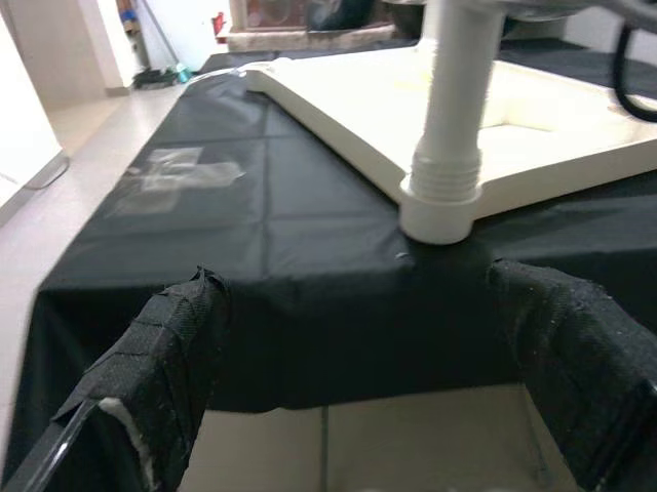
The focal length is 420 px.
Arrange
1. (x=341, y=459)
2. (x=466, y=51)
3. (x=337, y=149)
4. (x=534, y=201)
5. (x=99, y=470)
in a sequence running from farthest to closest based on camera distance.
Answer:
(x=341, y=459) → (x=337, y=149) → (x=534, y=201) → (x=466, y=51) → (x=99, y=470)

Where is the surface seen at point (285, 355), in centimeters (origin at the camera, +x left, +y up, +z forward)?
(3.3, -7.7, 29.6)

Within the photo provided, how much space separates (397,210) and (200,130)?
0.31 metres

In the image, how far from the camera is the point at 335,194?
1.252 ft

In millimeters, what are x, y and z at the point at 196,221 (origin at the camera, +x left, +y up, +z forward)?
(112, 21, 345)

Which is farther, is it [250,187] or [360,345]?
[250,187]

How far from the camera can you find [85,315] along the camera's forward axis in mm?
277

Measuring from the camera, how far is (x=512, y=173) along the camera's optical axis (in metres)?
0.32

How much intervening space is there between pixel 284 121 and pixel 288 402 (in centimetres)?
37.6

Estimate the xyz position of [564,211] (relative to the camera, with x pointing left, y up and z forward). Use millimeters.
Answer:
(-191, 29, 343)

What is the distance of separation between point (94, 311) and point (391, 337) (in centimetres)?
20.2

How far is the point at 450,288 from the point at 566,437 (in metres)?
0.21

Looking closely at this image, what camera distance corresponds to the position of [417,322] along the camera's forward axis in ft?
0.95

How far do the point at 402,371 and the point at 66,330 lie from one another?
233 millimetres

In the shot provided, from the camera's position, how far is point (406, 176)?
32.6 centimetres

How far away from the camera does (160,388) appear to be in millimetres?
68

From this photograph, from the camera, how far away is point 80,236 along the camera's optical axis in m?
0.33

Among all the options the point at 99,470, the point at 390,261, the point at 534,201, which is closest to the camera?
the point at 99,470

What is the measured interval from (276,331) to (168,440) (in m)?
0.22

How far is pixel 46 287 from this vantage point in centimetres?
27.5

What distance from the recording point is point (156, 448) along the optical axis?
68 millimetres

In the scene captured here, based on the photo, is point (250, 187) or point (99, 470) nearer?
point (99, 470)

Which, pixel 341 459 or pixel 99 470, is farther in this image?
pixel 341 459
